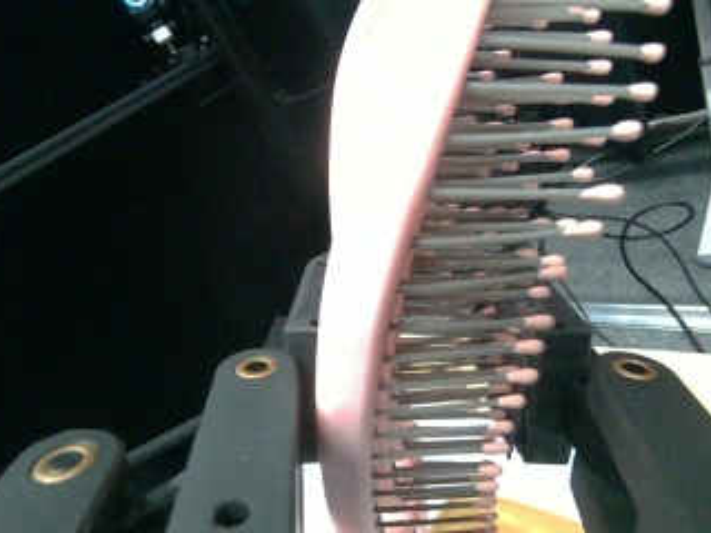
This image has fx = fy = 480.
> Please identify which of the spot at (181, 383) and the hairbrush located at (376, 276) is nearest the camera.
hairbrush located at (376, 276)
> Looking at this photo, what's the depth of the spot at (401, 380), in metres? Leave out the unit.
0.075
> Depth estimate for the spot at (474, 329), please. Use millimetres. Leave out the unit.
74
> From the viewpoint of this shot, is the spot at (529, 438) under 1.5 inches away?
nope
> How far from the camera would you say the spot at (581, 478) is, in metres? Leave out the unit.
0.075
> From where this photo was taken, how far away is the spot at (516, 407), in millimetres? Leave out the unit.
78
